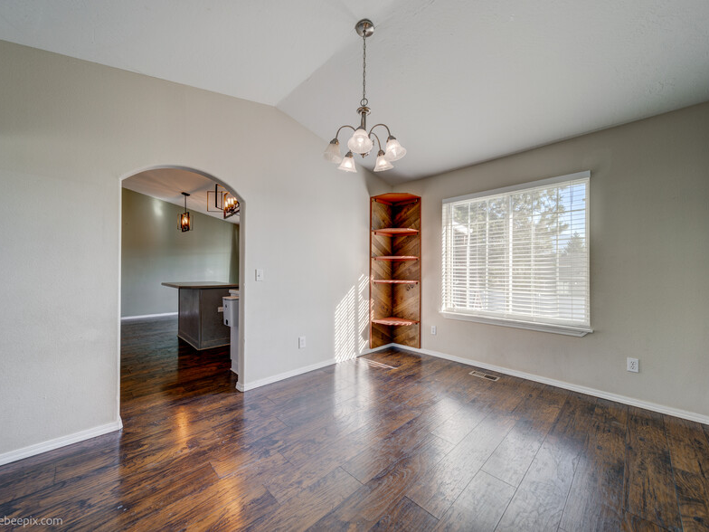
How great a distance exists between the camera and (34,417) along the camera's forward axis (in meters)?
1.95

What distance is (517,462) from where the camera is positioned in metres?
1.81

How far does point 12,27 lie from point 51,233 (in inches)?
47.5

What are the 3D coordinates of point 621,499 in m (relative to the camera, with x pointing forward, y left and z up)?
(1.52, -1.37, -1.19)

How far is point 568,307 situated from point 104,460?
150 inches

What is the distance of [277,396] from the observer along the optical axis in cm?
276

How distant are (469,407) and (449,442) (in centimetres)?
60

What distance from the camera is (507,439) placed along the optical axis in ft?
6.76

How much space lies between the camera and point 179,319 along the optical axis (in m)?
5.02

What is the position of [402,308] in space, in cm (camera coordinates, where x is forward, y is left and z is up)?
(429, -70, -60)

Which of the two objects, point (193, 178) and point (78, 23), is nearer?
point (78, 23)

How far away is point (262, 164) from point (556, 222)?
2.97 meters

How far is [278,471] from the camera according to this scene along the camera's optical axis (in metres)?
1.75

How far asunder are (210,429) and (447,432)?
68.2 inches

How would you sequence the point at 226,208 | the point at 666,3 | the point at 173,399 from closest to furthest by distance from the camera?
the point at 666,3 → the point at 173,399 → the point at 226,208

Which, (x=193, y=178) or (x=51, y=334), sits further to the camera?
(x=193, y=178)

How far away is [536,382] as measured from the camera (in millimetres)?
3032

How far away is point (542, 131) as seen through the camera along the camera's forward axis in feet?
9.19

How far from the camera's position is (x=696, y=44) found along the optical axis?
1.81m

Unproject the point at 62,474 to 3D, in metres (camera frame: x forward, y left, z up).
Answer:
(1.75, 1.68, -1.20)

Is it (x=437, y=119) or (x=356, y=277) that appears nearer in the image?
(x=437, y=119)

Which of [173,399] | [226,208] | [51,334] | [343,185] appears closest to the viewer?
[51,334]

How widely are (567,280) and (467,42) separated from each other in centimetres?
225
